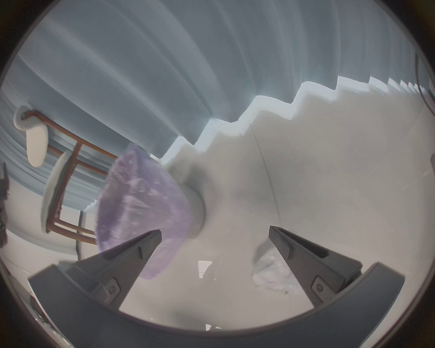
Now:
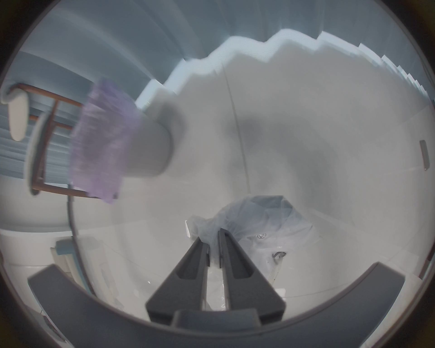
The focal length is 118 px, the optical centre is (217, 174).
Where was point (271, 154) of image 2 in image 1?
[310, 226]
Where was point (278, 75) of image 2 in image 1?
[307, 136]
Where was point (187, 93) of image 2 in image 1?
[217, 154]
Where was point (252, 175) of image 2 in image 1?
hidden
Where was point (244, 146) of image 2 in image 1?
[283, 219]
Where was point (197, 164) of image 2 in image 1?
[234, 234]
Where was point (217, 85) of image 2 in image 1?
[248, 148]
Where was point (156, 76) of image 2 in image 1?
[185, 135]
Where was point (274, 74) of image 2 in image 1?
[303, 136]
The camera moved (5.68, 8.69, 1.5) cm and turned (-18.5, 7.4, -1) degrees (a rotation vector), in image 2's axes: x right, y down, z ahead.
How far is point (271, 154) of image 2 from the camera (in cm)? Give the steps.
Match in image 1: (310, 226)
Lens distortion: too large to triangulate
Depth by eye: about 24.6 cm
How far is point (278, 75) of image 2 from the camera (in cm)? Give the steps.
Match in image 1: (307, 136)
Lens distortion: too large to triangulate
Depth by eye: about 24.8 cm
